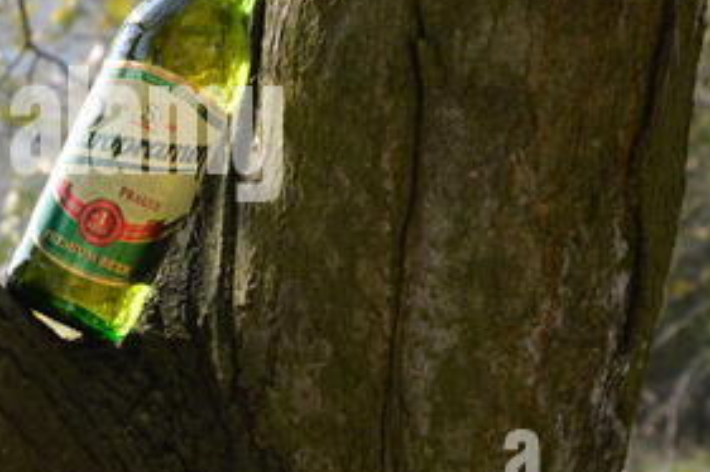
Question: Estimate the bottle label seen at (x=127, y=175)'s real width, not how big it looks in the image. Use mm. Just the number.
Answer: 61

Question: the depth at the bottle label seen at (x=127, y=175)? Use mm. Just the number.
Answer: 823

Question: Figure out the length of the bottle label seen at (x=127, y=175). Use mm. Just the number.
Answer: 97

